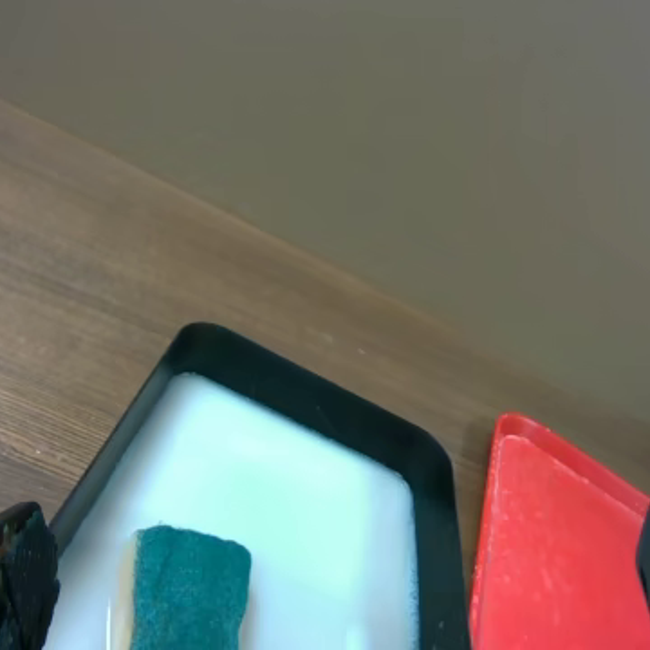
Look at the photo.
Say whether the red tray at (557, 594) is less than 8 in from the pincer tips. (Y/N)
N
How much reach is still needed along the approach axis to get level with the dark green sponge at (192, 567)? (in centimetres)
9.8 cm
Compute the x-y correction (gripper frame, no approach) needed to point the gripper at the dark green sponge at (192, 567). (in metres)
0.061 m left, 0.119 m down
